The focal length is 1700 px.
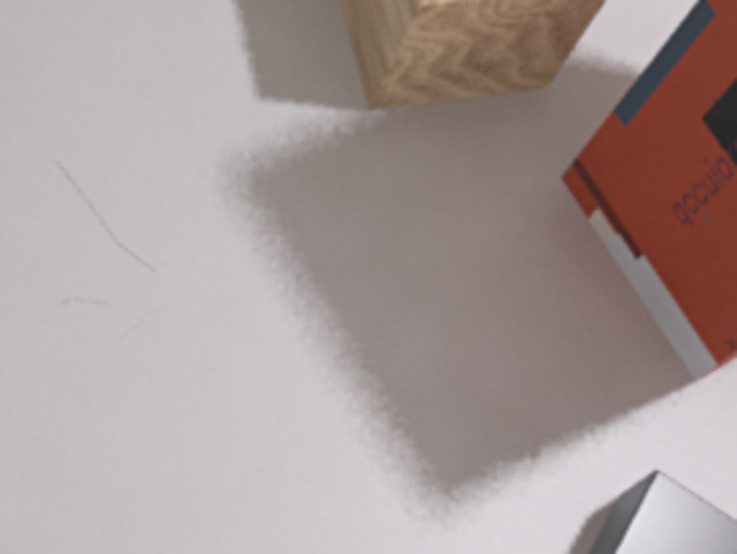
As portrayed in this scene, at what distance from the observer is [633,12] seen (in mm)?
563

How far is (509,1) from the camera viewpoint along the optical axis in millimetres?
479

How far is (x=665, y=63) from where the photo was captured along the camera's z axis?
0.458 meters

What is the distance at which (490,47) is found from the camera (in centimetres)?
50.5

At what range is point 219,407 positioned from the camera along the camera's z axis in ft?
1.583

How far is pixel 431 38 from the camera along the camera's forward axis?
19.28 inches

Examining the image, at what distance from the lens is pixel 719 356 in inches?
19.69

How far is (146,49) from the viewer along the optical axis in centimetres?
51.9

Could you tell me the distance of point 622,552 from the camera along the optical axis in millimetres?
461
